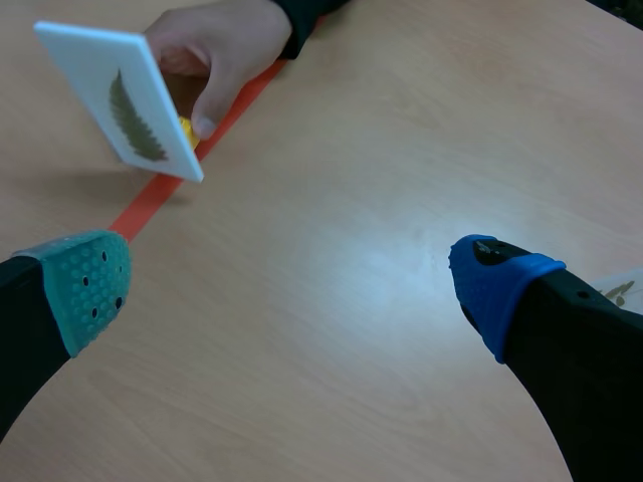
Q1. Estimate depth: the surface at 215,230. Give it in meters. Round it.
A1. It's roughly 0.31 meters from the lens.

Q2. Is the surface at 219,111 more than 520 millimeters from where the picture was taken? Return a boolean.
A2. false

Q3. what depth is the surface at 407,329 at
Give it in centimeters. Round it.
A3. About 30 centimeters from the camera.

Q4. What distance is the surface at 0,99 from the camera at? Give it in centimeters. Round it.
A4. I'd say 32 centimeters.

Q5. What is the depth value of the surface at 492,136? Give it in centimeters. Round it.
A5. That's 38 centimeters.

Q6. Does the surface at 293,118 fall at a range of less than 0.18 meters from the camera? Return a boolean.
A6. false

